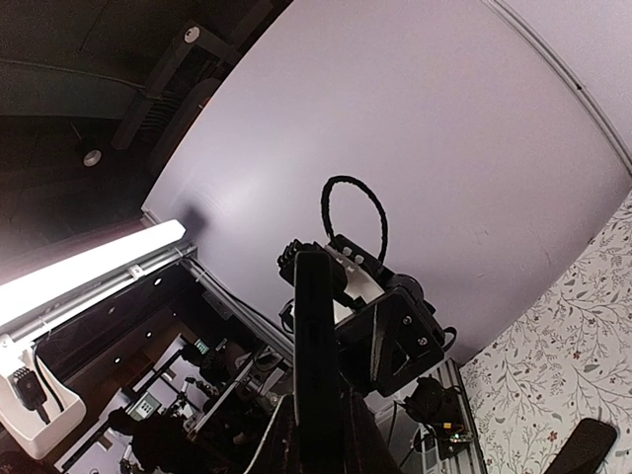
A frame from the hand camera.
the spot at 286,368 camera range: 99 centimeters
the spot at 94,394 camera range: 356 centimeters
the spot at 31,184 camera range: 189 centimeters
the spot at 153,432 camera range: 235 centimeters
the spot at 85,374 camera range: 366 centimeters
